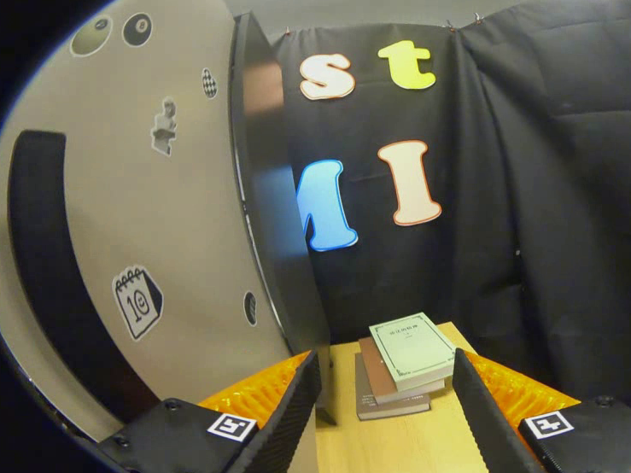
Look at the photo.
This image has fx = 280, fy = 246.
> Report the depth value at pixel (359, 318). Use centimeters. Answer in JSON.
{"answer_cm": 69}
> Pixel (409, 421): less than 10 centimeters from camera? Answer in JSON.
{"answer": false}
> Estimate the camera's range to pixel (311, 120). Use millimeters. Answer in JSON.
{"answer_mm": 672}
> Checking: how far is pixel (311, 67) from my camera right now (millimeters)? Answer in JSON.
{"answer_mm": 659}
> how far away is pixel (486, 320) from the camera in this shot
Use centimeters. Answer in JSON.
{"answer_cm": 62}
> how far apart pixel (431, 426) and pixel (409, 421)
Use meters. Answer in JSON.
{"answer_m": 0.04}
